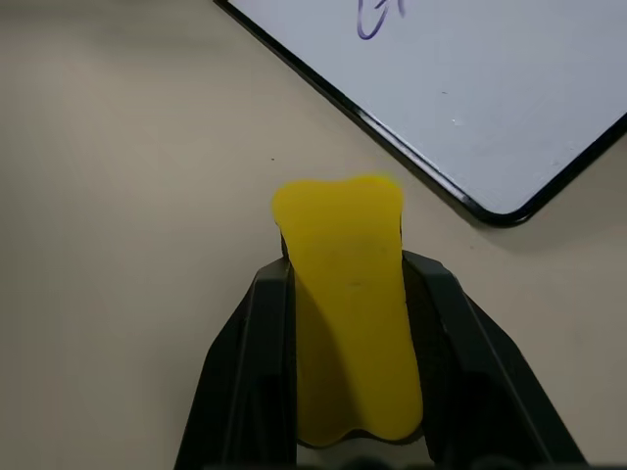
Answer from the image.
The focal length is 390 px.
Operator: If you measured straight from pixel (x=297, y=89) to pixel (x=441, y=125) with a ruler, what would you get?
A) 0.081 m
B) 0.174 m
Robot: A
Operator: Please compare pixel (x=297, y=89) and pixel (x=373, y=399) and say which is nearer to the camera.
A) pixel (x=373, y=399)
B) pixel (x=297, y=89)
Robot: A
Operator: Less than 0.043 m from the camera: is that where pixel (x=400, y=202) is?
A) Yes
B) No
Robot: B
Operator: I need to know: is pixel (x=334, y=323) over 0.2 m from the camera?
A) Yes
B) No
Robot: B
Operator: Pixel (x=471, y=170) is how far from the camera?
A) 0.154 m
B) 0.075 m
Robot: A
